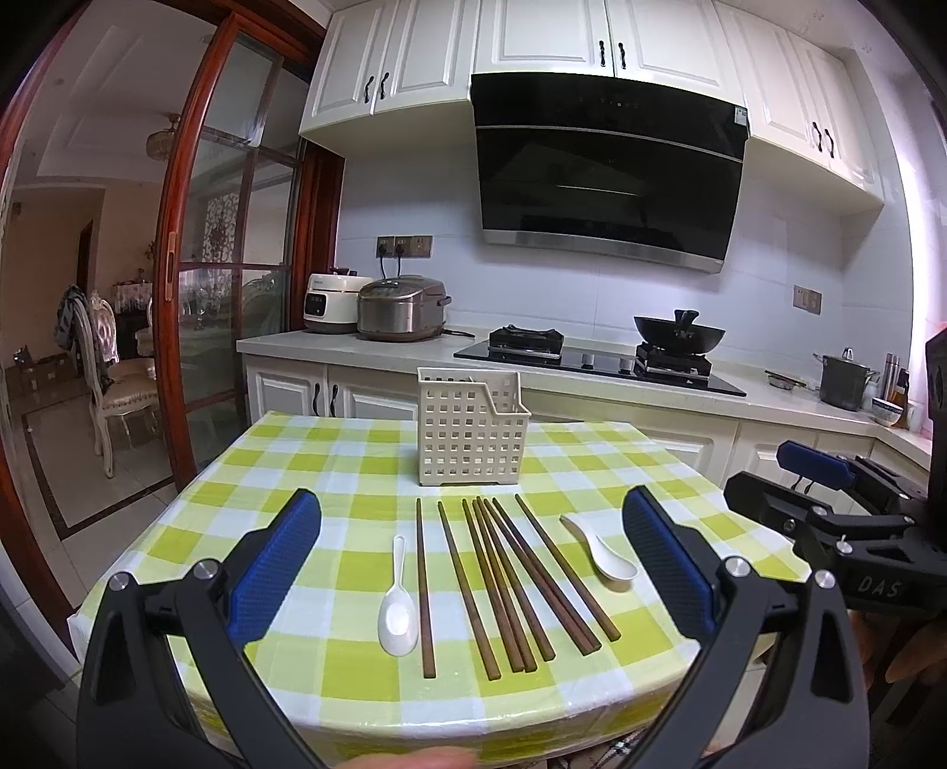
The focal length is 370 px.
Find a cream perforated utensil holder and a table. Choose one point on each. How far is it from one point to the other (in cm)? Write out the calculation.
Cream perforated utensil holder: at (472, 435), depth ~ 47.2 cm
Table: at (331, 467), depth ~ 50.6 cm
Gap across the image ~ 21.6 cm
Depth gap = 50.6 - 47.2 = 3.4 cm
Distance = sqrt(gap across the image**2 + depth gap**2) = sqrt(21.6**2 + 3.4**2) = 21.9 cm
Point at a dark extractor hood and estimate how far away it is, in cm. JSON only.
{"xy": [604, 189], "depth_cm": 101.8}
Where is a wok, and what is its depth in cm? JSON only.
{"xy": [679, 335], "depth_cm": 88.4}
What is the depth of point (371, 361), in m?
0.928
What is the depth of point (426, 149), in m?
1.323
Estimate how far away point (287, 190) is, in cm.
131.2
